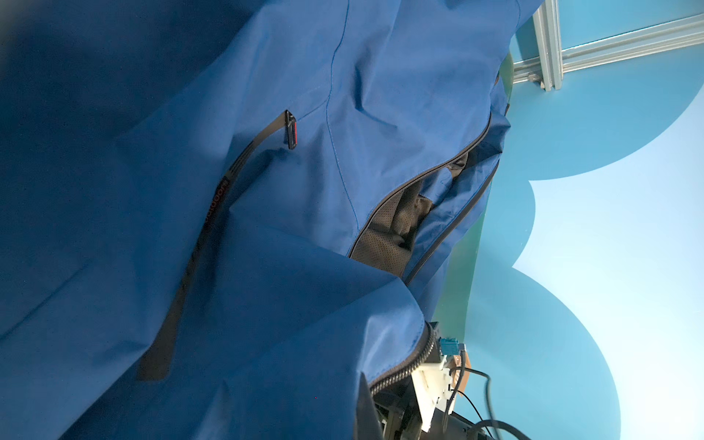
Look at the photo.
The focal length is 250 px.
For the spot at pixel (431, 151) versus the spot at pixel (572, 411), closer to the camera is the spot at pixel (431, 151).
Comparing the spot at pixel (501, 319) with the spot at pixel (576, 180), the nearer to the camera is the spot at pixel (576, 180).
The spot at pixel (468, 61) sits 10 in from the camera.
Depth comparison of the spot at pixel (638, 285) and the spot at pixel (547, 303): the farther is the spot at pixel (547, 303).
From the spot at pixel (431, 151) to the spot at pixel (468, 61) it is 3 in.
